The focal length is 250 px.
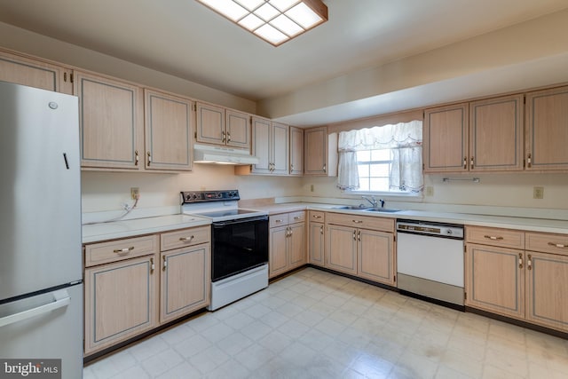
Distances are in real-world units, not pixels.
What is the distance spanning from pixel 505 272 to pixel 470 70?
181cm

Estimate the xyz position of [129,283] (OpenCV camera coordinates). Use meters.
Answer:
(-1.20, 0.73, 1.90)

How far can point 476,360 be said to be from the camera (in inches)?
70.1

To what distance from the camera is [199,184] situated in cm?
302

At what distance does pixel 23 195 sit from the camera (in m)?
1.23

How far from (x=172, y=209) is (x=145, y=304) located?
1.04 meters

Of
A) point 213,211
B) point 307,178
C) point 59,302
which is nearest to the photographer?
point 59,302

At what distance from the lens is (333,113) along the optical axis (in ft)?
10.5

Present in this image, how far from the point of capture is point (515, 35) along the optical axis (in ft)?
6.10

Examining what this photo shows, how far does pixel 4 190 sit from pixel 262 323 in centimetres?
200

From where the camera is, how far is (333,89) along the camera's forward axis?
287cm

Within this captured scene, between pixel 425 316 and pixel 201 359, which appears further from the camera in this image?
pixel 425 316

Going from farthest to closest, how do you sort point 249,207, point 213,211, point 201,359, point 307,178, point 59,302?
point 307,178 > point 249,207 > point 213,211 > point 201,359 > point 59,302

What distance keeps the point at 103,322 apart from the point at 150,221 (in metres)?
0.85

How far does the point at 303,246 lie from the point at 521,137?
2702 mm

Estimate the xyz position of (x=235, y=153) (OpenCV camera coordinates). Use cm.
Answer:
(-58, -42, 294)

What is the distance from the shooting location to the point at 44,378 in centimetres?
128

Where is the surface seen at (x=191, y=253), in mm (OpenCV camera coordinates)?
(-864, 595, 2291)

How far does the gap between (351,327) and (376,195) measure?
192 centimetres

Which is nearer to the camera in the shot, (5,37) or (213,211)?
(5,37)

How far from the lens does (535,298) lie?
2.10 meters

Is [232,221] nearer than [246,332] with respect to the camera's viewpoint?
No

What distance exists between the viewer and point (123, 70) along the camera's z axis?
2428mm
